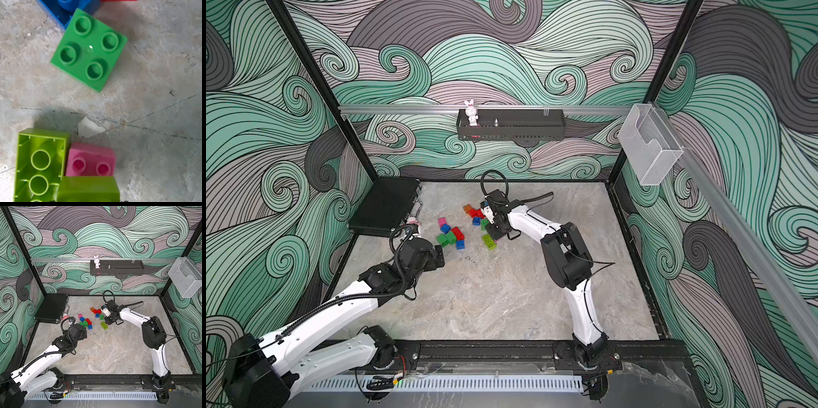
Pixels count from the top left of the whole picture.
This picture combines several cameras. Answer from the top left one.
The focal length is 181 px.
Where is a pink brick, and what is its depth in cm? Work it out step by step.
Location: (90, 159)
Edges: (67, 158), (115, 165)
Apparent size = sqrt((115 - 67)^2 + (165 - 158)^2) = 49 px
True size ≈ 3.2 cm
Depth = focal length * true size / apparent size = 181 * 3.2 / 49 = 11.8 cm
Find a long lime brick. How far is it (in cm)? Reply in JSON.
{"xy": [39, 181], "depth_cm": 12.6}
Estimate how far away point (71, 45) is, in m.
0.099
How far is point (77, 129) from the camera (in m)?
0.140
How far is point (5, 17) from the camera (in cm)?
13.5
